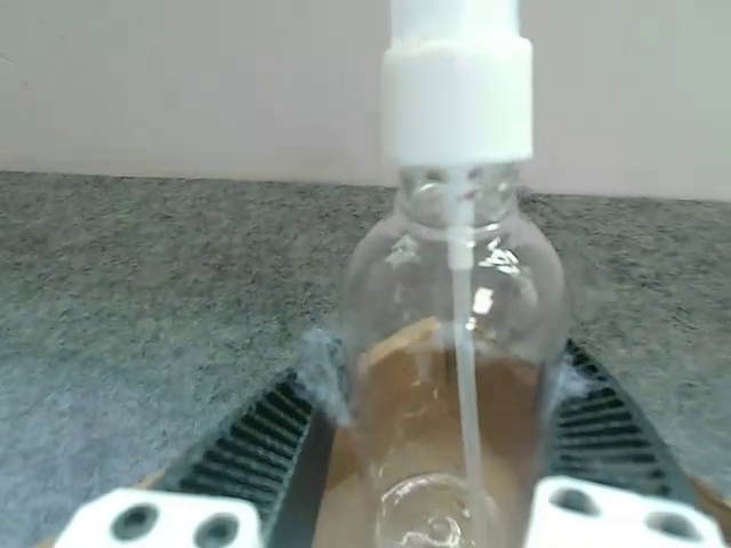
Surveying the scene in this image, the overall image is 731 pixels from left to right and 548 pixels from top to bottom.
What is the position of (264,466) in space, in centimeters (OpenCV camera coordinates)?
(-1.8, 3.4, 9.1)

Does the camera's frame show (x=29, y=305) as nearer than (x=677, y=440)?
No

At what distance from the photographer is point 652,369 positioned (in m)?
0.18

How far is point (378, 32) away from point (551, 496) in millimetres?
232

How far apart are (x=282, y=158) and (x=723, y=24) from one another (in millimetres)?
224

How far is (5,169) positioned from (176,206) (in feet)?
0.56

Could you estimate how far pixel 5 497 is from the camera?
0.16m

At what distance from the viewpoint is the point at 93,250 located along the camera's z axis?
0.27 m

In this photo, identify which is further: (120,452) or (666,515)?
(120,452)

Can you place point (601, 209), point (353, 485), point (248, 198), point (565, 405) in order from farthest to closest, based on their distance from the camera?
point (248, 198), point (601, 209), point (353, 485), point (565, 405)

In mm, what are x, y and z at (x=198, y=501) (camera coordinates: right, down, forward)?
(-25, 34, 77)

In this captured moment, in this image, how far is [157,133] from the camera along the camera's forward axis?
318 millimetres

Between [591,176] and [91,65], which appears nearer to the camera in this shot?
[591,176]

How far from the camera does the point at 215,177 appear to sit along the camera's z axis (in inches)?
12.97

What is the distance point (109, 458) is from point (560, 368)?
0.15 m

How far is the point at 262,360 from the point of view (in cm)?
20.0

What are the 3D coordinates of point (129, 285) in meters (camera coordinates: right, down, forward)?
(-0.111, 0.006, 0.243)

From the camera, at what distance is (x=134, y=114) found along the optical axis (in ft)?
1.03

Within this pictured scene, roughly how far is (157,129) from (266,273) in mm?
141

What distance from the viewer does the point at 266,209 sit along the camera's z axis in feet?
0.93

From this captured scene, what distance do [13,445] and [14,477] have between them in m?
0.01

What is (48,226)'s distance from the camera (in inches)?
11.49

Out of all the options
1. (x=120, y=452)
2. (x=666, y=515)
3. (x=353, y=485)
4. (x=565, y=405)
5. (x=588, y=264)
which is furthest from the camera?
(x=588, y=264)
